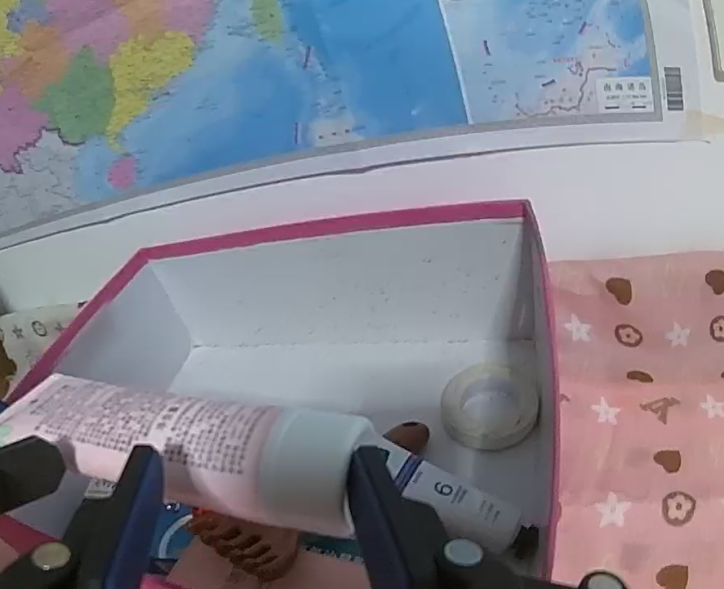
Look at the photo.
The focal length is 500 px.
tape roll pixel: (x=490, y=406)
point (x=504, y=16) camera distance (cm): 26.1
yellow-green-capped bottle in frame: no
